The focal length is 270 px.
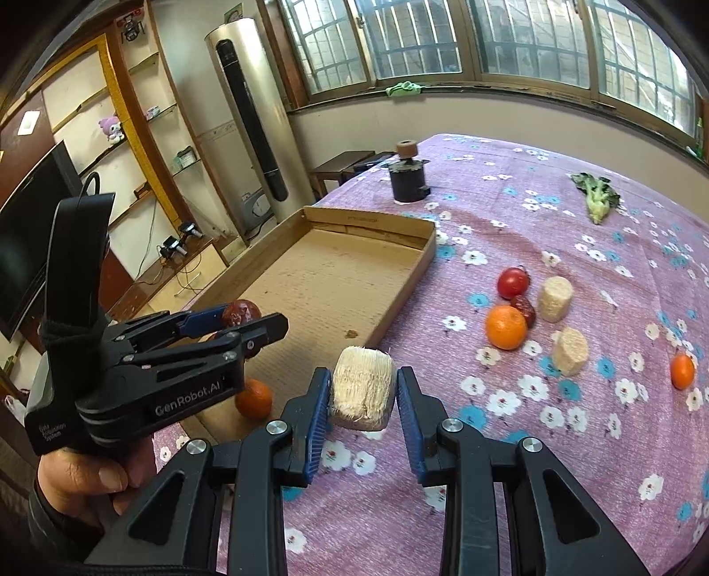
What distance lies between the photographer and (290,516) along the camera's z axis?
0.146 metres

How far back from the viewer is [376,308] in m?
0.266

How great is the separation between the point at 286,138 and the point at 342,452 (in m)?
1.987

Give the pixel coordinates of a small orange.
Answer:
(683, 371)

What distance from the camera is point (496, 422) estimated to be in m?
0.166

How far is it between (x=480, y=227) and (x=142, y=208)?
2104mm

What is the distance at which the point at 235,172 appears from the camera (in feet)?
5.987

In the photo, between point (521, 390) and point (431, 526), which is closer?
point (431, 526)

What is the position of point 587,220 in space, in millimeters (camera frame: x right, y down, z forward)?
(335, -125, 287)

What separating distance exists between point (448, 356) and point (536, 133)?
1268mm

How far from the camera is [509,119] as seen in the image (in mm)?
905

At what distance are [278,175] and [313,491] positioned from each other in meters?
1.978

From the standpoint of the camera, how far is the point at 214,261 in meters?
1.592

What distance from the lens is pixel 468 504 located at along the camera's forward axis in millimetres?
47

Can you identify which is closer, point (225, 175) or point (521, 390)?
point (521, 390)

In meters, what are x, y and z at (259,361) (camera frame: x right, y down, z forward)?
(-0.098, 0.054, 0.246)

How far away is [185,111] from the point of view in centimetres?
126.7

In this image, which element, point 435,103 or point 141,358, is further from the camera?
point 435,103
